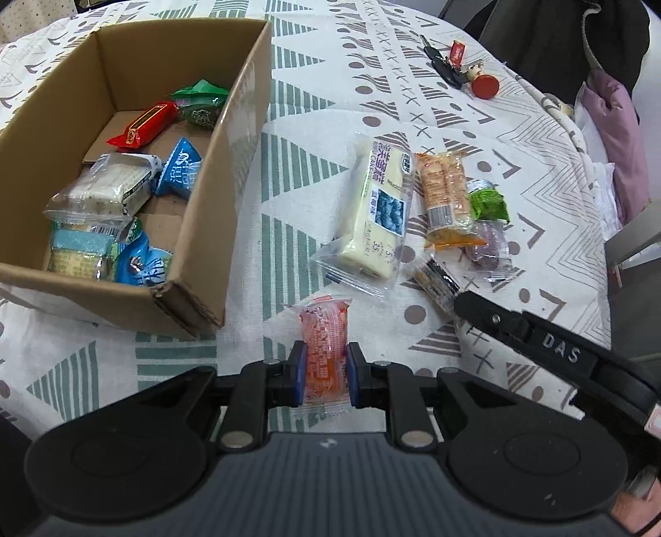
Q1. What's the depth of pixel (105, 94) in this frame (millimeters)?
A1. Roughly 181 mm.

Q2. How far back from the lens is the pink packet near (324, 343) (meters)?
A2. Roughly 0.142 m.

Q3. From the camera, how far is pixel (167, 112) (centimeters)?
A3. Roughly 19.9 cm.

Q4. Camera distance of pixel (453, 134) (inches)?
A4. Roughly 11.5 in.

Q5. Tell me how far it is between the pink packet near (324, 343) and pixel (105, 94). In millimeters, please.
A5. Roughly 275 mm.

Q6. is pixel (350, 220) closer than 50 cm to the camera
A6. Yes.

